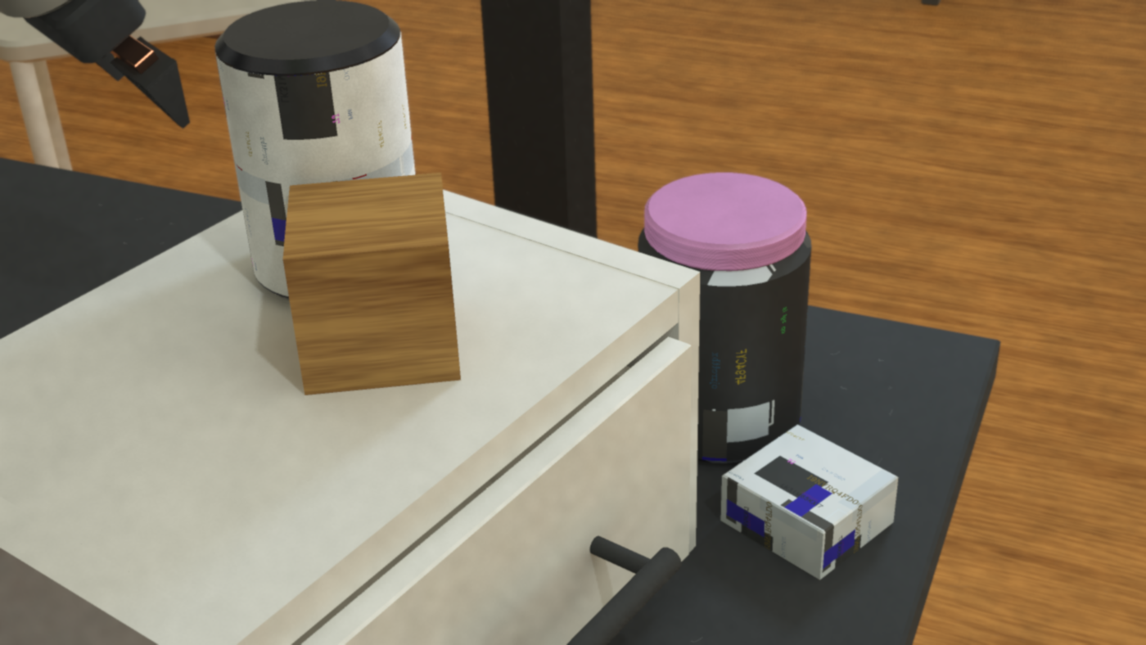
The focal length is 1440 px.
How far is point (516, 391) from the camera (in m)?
0.550
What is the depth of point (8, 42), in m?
1.808
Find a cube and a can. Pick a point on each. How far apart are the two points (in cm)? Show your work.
Cube: pixel (371, 283), depth ≈ 53.0 cm
Can: pixel (309, 110), depth ≈ 55.7 cm
Offset in the image plane ≈ 7.3 cm
Depth offset = 55.7 - 53.0 = 2.7 cm
Straight-line distance = √(offset in the image plane² + depth offset²) = √(7.3² + 2.7²) = 7.8 cm
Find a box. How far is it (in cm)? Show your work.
Location: (809, 500)
Edge pixels: (745, 460), (873, 537)
Size in the image = √((873 - 745)² + (537 - 460)²) = 149 px
Real size ≈ 7.2 cm
Depth = focal length × real size / size in the image = 1440 × 7.2 / 149 = 69.6 cm
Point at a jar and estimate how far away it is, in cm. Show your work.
Location: (740, 302)
Edge pixels: (705, 174), (780, 435)
Size in the image = √((780 - 705)² + (435 - 174)²) = 272 px
Real size ≈ 14.1 cm
Depth = focal length × real size / size in the image = 1440 × 14.1 / 272 = 74.6 cm
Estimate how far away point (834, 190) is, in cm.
238.6
